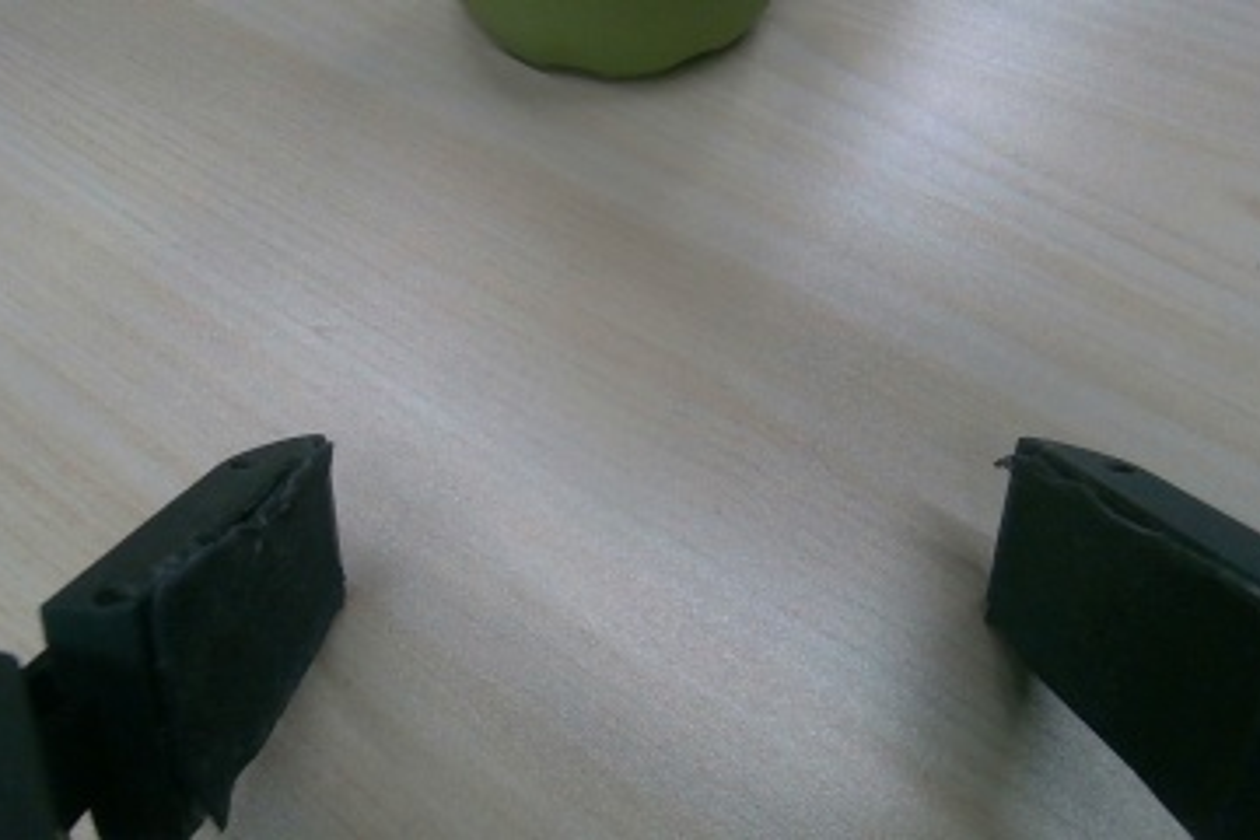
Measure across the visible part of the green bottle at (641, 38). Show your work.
Physical span: about 4.8 cm
Edge pixels: (491, 38), (740, 38)
Span in pixels = 740 - 491 = 249 px
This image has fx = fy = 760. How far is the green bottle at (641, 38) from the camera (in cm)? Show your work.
Distance from the camera = focal length * physical span / span in pixels = 760 * 4.8 / 249 = 14.7 cm
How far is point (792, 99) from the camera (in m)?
0.146
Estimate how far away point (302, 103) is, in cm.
14.6
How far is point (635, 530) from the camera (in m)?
0.106
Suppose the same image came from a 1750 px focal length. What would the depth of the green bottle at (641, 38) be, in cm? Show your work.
Distance from the camera = focal length * physical span / span in pixels = 1750 * 4.8 / 249 = 33.7 cm
